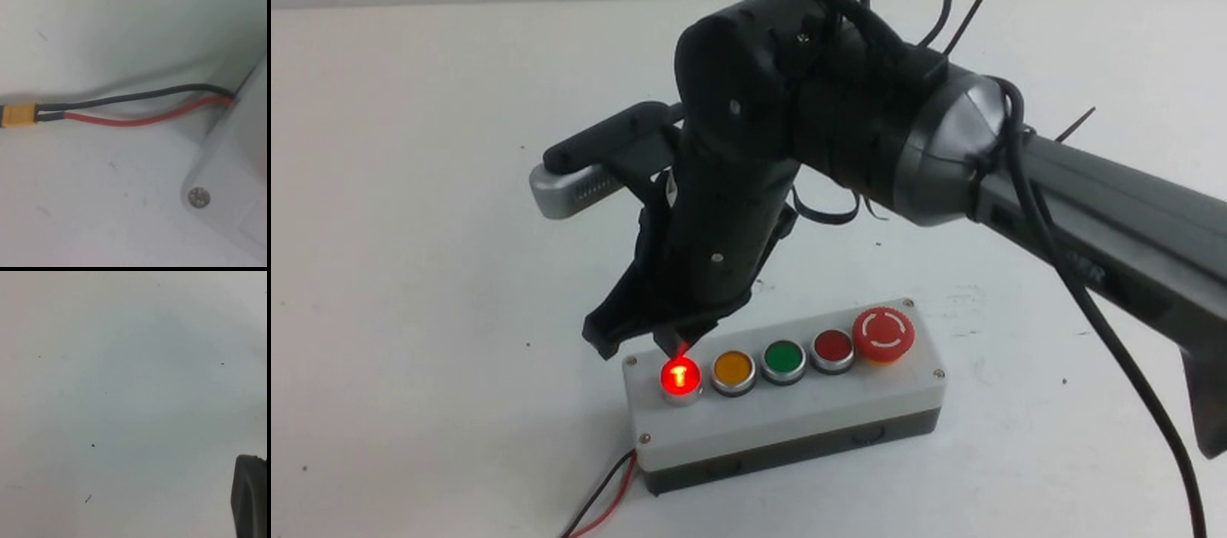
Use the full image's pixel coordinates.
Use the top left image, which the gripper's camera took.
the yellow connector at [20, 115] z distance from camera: 9 inches
